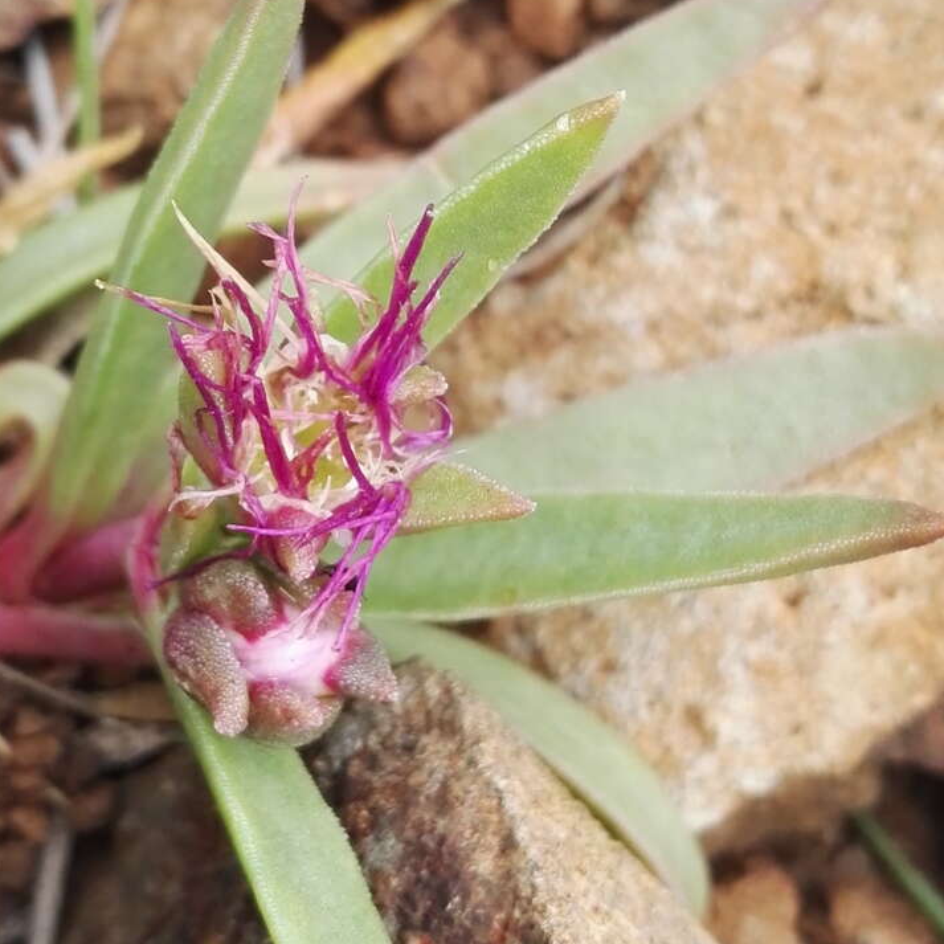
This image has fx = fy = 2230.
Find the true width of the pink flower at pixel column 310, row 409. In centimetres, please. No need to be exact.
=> Around 2 cm across.
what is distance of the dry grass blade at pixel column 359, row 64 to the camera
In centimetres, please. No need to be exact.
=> Maybe 22 cm.
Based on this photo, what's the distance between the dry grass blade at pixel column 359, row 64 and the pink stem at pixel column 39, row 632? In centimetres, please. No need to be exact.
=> Somewhere around 7 cm.
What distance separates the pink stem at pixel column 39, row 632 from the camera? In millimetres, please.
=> 177 mm.
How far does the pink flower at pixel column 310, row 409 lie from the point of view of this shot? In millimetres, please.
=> I'd say 135 mm.
